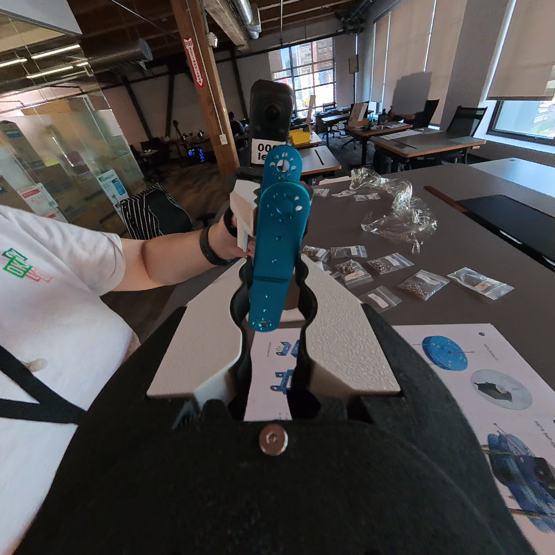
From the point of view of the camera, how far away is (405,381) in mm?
66

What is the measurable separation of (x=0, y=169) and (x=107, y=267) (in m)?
2.698

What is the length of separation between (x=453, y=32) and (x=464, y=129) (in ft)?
10.704

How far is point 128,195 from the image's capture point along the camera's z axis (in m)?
3.359

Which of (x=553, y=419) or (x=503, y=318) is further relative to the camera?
(x=503, y=318)

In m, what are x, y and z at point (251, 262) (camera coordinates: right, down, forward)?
(-0.014, -0.008, 0.127)

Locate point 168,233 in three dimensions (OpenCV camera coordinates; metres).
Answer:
(-0.943, -0.378, 2.011)

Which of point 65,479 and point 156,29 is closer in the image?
point 65,479

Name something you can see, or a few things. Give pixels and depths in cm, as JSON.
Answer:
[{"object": "bracket", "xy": [280, 237], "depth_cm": 13.2}]

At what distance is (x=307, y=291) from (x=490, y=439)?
21.2 cm

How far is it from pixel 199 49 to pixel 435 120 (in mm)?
4665

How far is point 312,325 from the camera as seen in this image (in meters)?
0.084

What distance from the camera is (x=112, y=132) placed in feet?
10.507

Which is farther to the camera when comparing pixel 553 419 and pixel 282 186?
pixel 553 419

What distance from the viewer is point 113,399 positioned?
62 mm

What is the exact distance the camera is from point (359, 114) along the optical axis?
13.475 ft

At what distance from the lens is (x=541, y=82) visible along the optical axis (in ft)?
9.994

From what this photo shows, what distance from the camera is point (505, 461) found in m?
0.170
